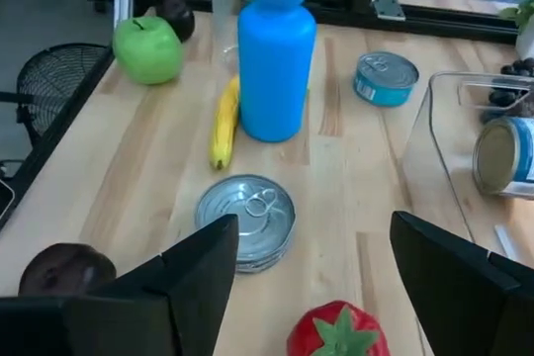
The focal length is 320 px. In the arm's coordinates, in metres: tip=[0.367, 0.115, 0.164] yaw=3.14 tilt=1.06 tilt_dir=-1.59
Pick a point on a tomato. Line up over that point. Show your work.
Tomato: pixel (337, 330)
Where the gripper would land: (301, 329)
Gap right in the image ≈ 0.022 m
Gap up in the image ≈ -0.002 m
Image right, in the arm's axes = (cos(yaw), sin(yaw)) = (cos(3.14), sin(3.14)) = (-1.000, 0.002)
Image up, in the arm's axes = (-sin(yaw), cos(yaw)) = (-0.002, -1.000)
Move = gap right · image right + gap up · image up = 0.022 · (-1.000, 0.002) + (-0.002) · (-0.002, -1.000) = (-0.022, 0.002) m
Target = tip + move = (0.367, 0.115) + (-0.022, 0.002) = (0.345, 0.117) m
Length of the move = √((-0.022)² + 0.002²) = 0.022 m
Lined up already (within 0.02 m)? 0.022 ≥ 0.02, so no
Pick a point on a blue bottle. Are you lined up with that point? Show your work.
Blue bottle: pixel (276, 23)
Where the gripper would land: (301, 329)
Gap right in the image ≈ -0.023 m
Gap up in the image ≈ 0.218 m
Image right, in the arm's axes = (cos(yaw), sin(yaw)) = (cos(3.14), sin(3.14)) = (-1.000, 0.002)
Image up, in the arm's axes = (-sin(yaw), cos(yaw)) = (-0.002, -1.000)
Move = gap right · image right + gap up · image up = -0.023 · (-1.000, 0.002) + 0.218 · (-0.002, -1.000) = (0.023, -0.218) m
Target = tip + move = (0.367, 0.115) + (0.023, -0.218) = (0.390, -0.103) m
Length of the move = √(0.023² + (-0.218)²) = 0.219 m
Lined up (within 0.02 m)? 0.219 ≥ 0.02, so no
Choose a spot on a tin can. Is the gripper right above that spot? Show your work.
Tin can: pixel (386, 75)
Where the gripper would land: (301, 329)
Gap right in the image ≈ 0.120 m
Gap up in the image ≈ 0.322 m
Image right, in the arm's axes = (cos(yaw), sin(yaw)) = (cos(3.14), sin(3.14)) = (-1.000, 0.002)
Image up, in the arm's axes = (-sin(yaw), cos(yaw)) = (-0.002, -1.000)
Move = gap right · image right + gap up · image up = 0.120 · (-1.000, 0.002) + 0.322 · (-0.002, -1.000) = (-0.121, -0.322) m
Target = tip + move = (0.367, 0.115) + (-0.121, -0.322) = (0.246, -0.207) m
Length of the move = √((-0.121)² + (-0.322)²) = 0.344 m
Lined up (within 0.02 m)? 0.344 ≥ 0.02, so no
